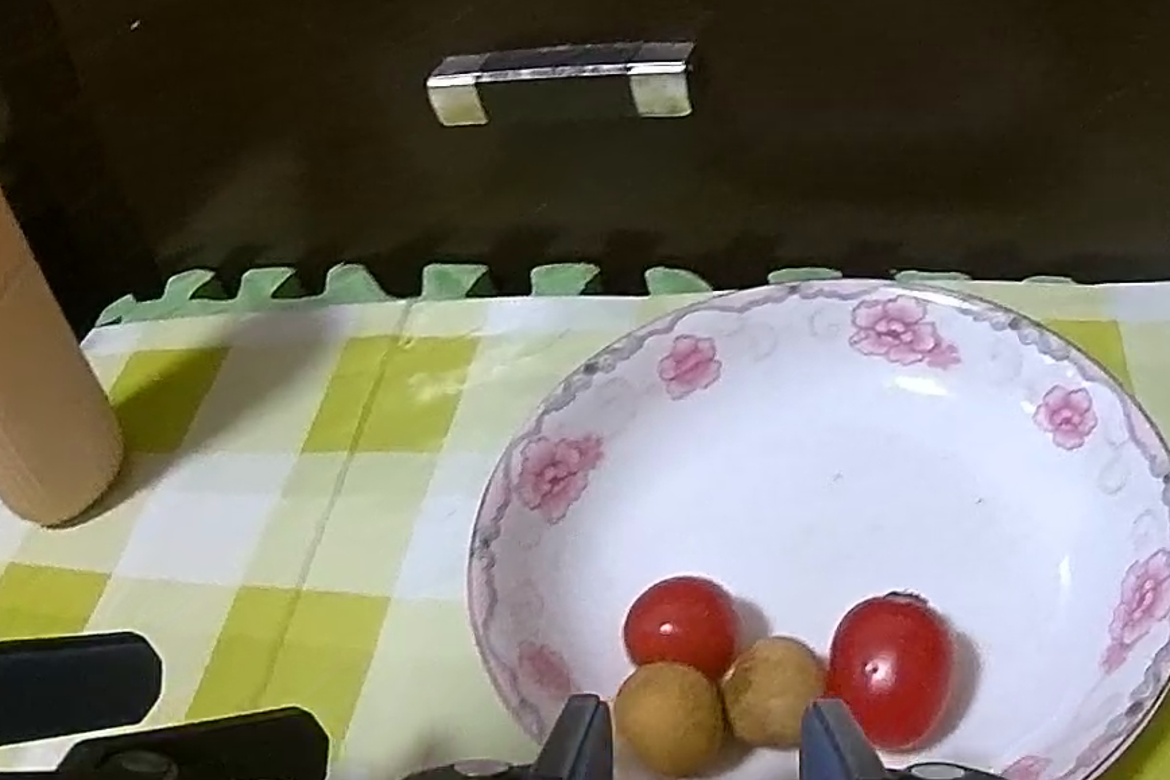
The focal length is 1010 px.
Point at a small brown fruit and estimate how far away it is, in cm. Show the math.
Position in the image: (777, 675)
Edge pixels: (745, 742), (793, 640)
Apparent span = √((793 - 745)² + (742 - 640)²) = 113 px
Real span ≈ 2.6 cm
Depth = focal length × real span / apparent span = 1010 × 2.6 / 113 = 23.2 cm
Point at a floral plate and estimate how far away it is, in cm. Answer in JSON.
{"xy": [814, 450], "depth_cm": 29.5}
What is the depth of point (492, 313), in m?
0.366
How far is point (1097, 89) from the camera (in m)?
0.290
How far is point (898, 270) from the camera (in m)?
0.356
